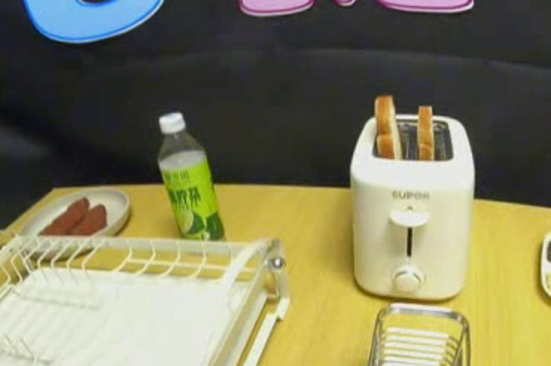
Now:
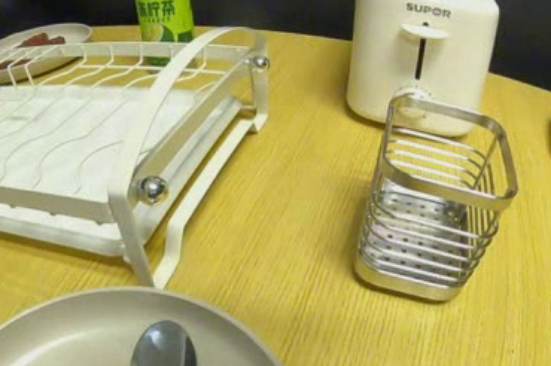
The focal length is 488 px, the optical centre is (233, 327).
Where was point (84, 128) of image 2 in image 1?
[140, 322]
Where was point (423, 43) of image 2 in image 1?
[410, 229]
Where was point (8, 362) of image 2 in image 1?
out of view
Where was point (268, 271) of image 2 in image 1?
out of view
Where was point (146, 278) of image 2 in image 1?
out of view
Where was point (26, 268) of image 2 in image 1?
out of view
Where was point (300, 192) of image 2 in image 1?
out of view
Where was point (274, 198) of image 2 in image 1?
out of view
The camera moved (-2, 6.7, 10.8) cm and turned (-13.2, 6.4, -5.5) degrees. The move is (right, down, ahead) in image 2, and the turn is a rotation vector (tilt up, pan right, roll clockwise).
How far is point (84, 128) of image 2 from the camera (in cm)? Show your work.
Match in image 1: (140, 322)
Lens distortion: too large to triangulate
Estimated depth ≈ 40.9 cm
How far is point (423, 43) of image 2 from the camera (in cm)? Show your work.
Match in image 1: (410, 229)
Lens distortion: too large to triangulate
Estimated depth ≈ 29.9 cm
